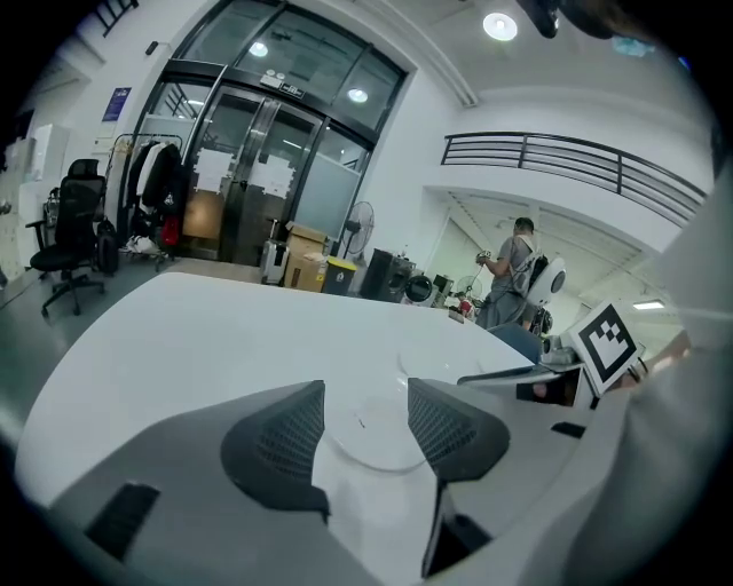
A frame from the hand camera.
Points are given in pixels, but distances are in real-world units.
How much distance lies between pixel (463, 157) and pixel (395, 432), point to point?
4.03 m

Estimate the distance between the camera and pixel (309, 163).
2.10 m

Which sits in front relative to the camera, pixel (210, 365) or pixel (463, 157)?
pixel (210, 365)

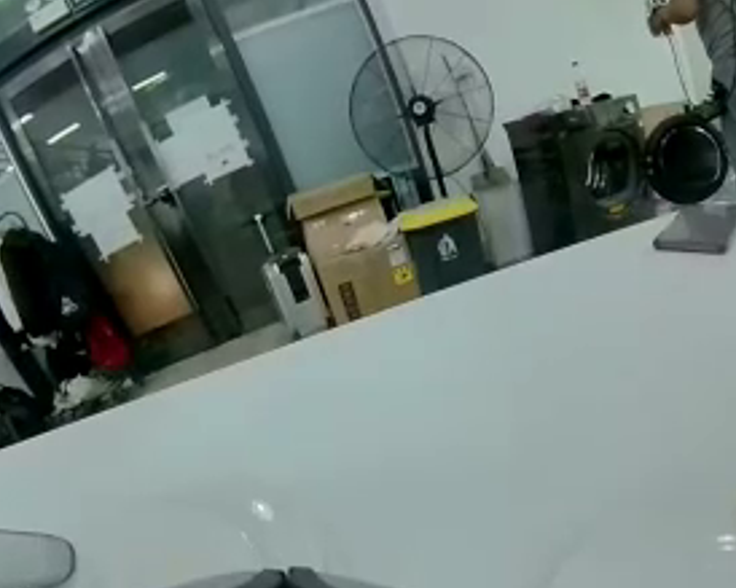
How much distance lies between pixel (380, 84) and pixel (259, 189), point to point?
1.08 m

Estimate the distance between the camera and pixel (259, 14).
2.44 m

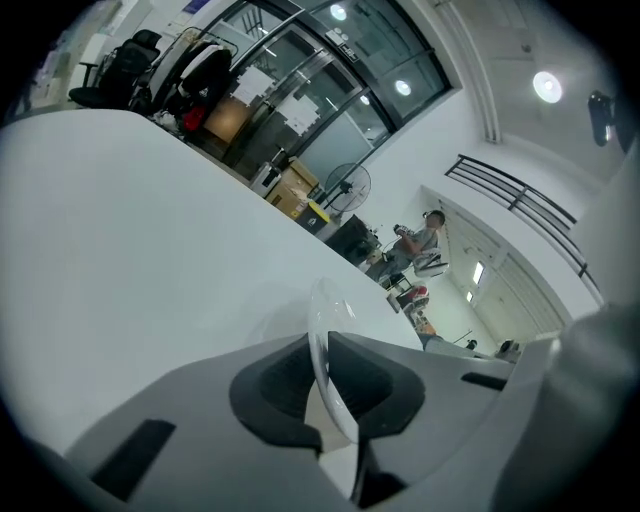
How much distance lies between pixel (417, 139) and pixel (202, 260), point to point?
3.42 m

Estimate the distance between the camera and pixel (202, 260).
0.14 m

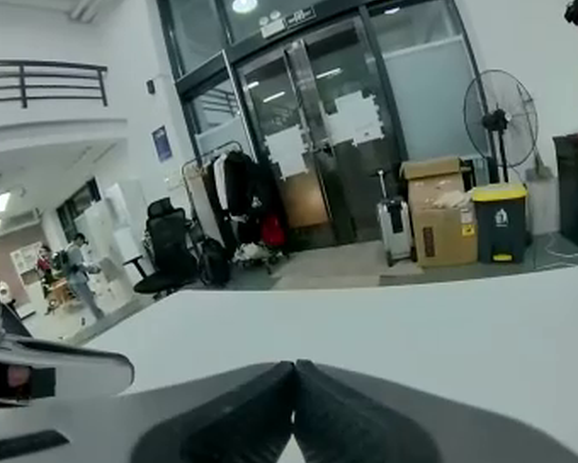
How much distance lies between pixel (488, 210) and pixel (182, 142), point to point?
3.50 m

Estimate the distance between the camera and pixel (405, 137).
2.42 m

